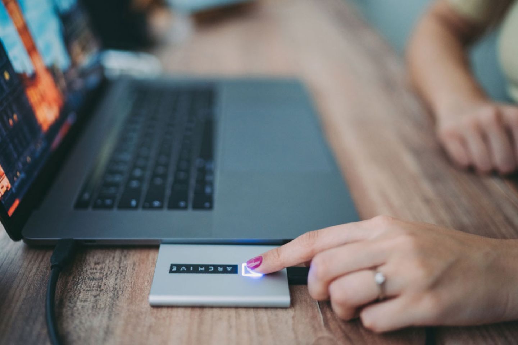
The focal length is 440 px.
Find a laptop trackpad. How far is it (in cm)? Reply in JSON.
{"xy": [271, 129], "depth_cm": 42.9}
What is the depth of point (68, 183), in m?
0.349
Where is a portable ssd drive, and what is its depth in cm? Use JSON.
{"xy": [215, 278], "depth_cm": 29.0}
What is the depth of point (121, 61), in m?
0.580
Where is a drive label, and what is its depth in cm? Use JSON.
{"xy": [203, 269], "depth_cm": 29.5}
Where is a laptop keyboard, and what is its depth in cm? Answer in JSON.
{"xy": [158, 155], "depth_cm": 38.5}
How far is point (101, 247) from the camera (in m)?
0.319
